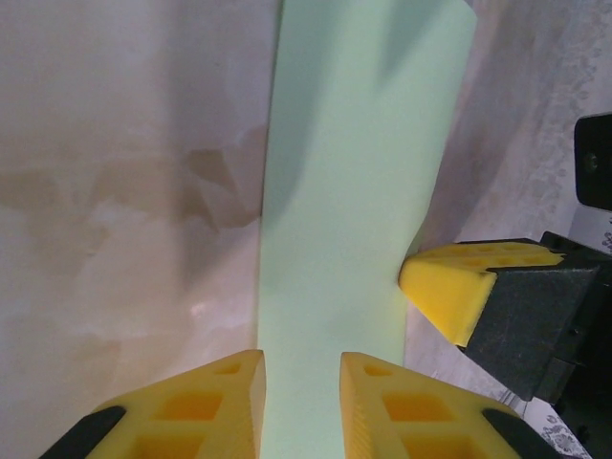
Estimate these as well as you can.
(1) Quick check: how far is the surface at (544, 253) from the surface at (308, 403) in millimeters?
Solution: 118 millimeters
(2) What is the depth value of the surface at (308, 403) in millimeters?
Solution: 145 millimeters
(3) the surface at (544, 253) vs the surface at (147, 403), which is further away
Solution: the surface at (544, 253)
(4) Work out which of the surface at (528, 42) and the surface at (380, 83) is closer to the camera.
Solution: the surface at (380, 83)
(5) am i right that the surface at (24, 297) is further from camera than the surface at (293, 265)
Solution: no
